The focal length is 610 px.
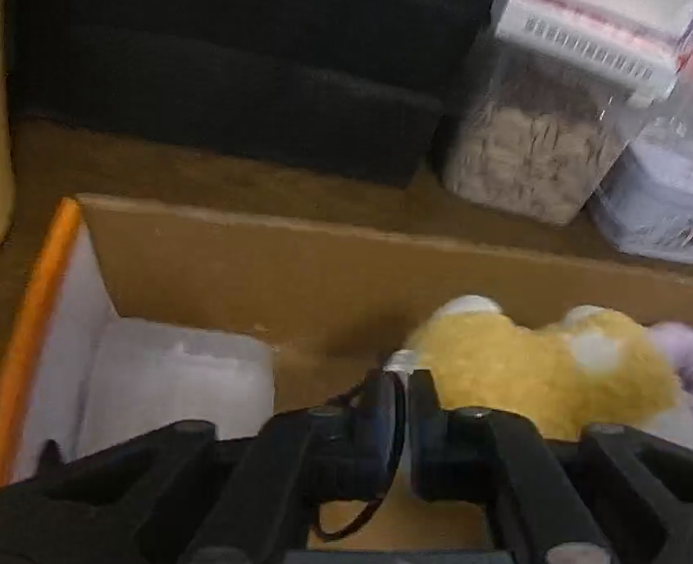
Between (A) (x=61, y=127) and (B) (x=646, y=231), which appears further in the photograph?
(B) (x=646, y=231)

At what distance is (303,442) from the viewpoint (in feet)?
0.300

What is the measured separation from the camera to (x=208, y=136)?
34.2 centimetres

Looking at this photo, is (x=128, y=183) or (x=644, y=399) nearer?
(x=644, y=399)

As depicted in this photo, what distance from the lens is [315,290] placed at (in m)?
0.242

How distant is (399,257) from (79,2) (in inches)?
8.63

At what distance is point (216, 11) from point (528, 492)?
11.35 inches

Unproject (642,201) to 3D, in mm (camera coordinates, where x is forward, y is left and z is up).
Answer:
(369, -195, 51)

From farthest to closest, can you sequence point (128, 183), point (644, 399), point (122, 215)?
1. point (128, 183)
2. point (122, 215)
3. point (644, 399)

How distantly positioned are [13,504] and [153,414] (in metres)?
0.123

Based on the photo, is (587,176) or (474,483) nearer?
(474,483)

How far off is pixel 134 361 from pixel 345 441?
0.121 meters

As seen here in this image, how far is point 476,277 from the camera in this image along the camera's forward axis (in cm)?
24.3

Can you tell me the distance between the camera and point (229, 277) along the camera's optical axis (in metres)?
0.233

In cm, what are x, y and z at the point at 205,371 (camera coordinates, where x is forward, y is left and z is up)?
(20.2, 4.8, -3.0)

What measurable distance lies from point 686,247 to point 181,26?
36.8cm

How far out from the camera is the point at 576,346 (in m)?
0.175

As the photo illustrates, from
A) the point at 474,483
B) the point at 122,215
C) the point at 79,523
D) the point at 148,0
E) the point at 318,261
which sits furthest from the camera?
the point at 148,0

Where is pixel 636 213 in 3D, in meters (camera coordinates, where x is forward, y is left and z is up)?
(0.374, -0.192, 0.043)

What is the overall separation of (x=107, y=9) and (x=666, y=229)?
377mm

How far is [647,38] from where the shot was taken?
0.269 meters

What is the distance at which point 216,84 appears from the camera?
1.051 ft

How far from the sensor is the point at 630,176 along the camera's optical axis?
0.375 metres
